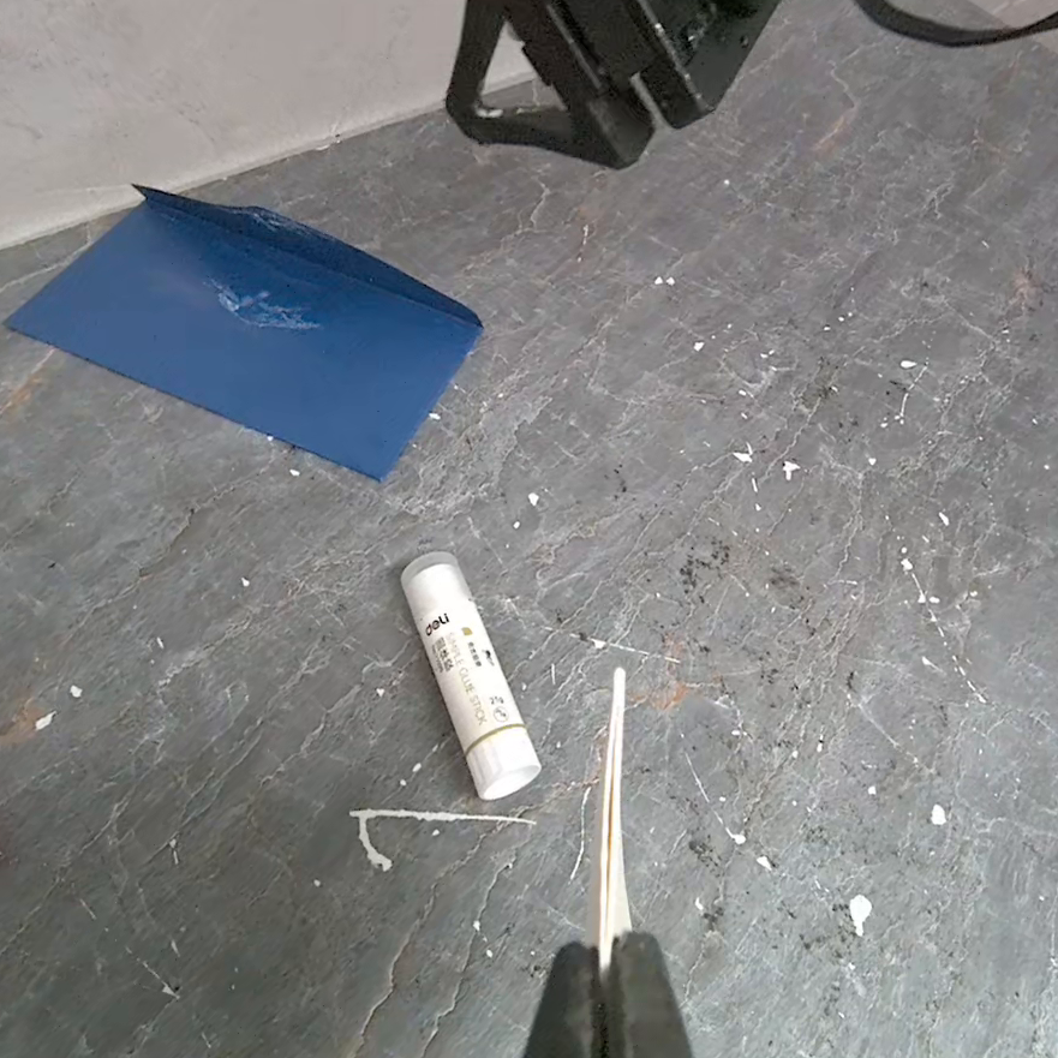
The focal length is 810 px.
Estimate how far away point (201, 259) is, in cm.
45.0
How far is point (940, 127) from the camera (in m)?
0.61
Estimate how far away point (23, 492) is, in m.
0.37
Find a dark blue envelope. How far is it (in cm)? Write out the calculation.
Pixel: (220, 303)
Endpoints: (88, 248), (441, 394)
Size in the image = sqrt((441 - 88)^2 + (394 - 248)^2) = 382 px
Actual size: about 21.7 cm
Depth = focal length * actual size / size in the image = 810 * 21.7 / 382 = 46.0 cm
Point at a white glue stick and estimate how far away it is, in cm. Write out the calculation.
Pixel: (501, 753)
Endpoints: (424, 555), (514, 792)
Size in the image = sqrt((514 - 424)^2 + (792 - 555)^2) = 254 px
Actual size: about 10.0 cm
Depth = focal length * actual size / size in the image = 810 * 10.0 / 254 = 31.9 cm
